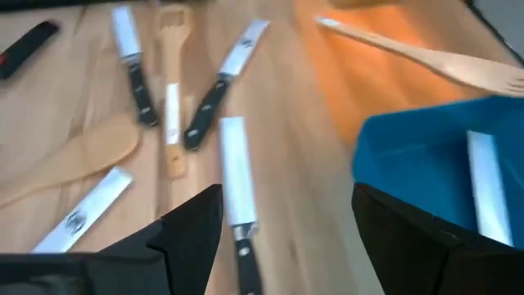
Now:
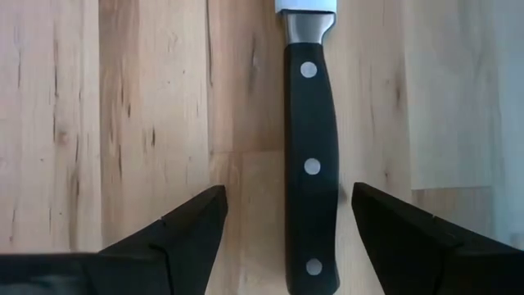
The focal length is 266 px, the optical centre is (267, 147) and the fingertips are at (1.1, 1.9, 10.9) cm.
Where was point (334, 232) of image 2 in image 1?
out of view
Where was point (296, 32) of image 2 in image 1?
[239, 234]
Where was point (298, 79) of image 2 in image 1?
[241, 256]
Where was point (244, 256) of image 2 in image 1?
out of view
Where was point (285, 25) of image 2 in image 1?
[233, 232]
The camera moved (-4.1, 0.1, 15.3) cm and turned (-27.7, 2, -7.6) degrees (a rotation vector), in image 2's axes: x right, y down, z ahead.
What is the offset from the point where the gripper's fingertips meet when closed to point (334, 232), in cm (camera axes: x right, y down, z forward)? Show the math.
Match in image 1: out of view, so can't triangulate
Depth ≈ 9.2 cm
Right of the camera = (x - centre x) × depth / focal length = (334 - 267) × 9.2 / 266 = 2.3 cm
Down from the camera = (y - centre y) × depth / focal length = (232 - 147) × 9.2 / 266 = 2.9 cm
From the fingertips = (right, down, depth) - fingertips = (2.3, 2.9, 9.2) - (1.1, 1.9, 10.9) = (1.2, 1.0, -1.7) cm
Between the fingers? yes
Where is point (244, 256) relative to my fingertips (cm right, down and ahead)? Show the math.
Match in image 1: out of view, so can't triangulate
Depth ≈ 10.5 cm
Right of the camera = (x - centre x) × depth / focal length = (244 - 267) × 10.5 / 266 = -0.9 cm
Down from the camera = (y - centre y) × depth / focal length = (256 - 147) × 10.5 / 266 = 4.3 cm
From the fingertips = (right, down, depth) - fingertips = (-0.9, 4.3, 10.5) - (1.1, 1.9, 10.9) = (-2.0, 2.4, -0.4) cm
Between the fingers? no
